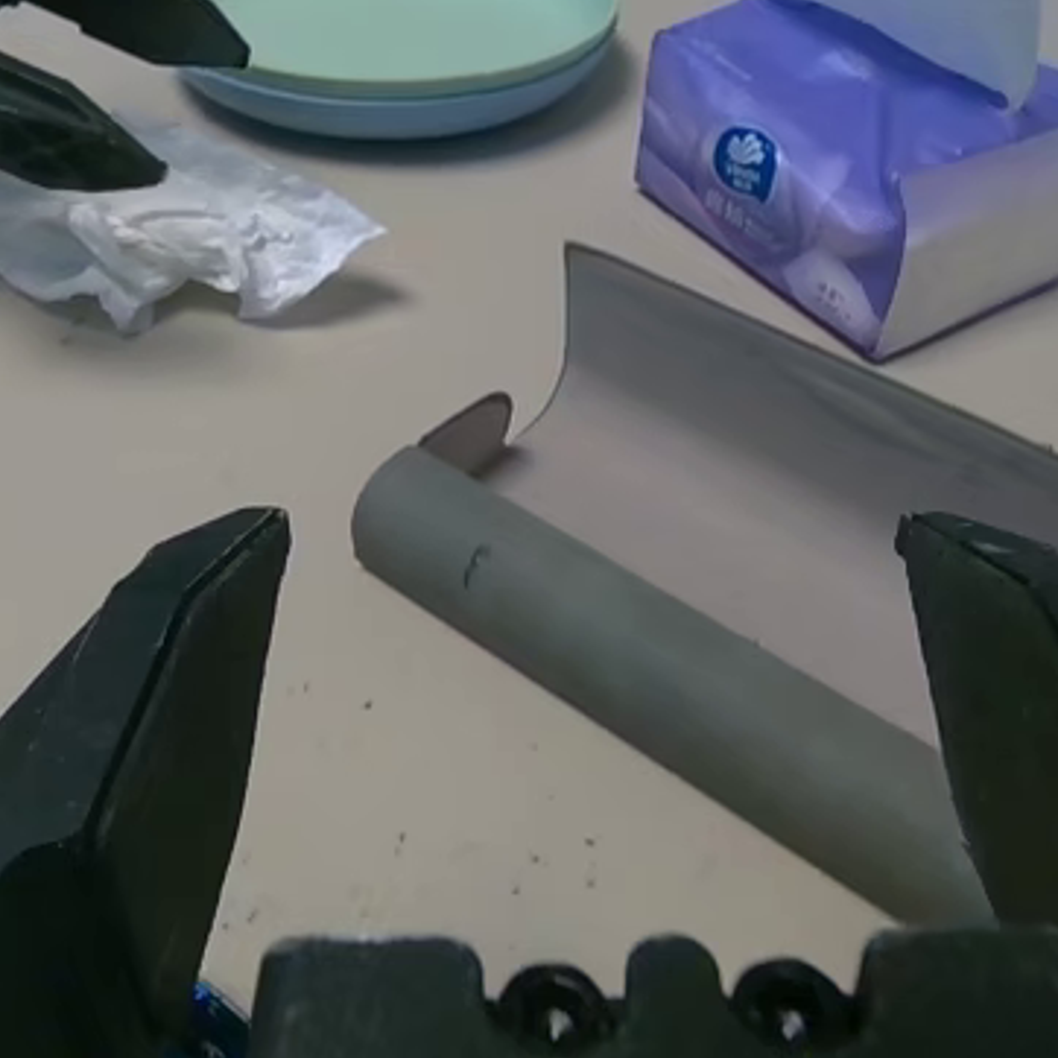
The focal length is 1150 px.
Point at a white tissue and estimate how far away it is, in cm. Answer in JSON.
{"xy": [235, 223], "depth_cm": 33.3}
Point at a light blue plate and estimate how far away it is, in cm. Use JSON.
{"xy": [331, 115], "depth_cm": 40.3}
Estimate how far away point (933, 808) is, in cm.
20.1
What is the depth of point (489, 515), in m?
0.25
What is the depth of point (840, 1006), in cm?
6.0
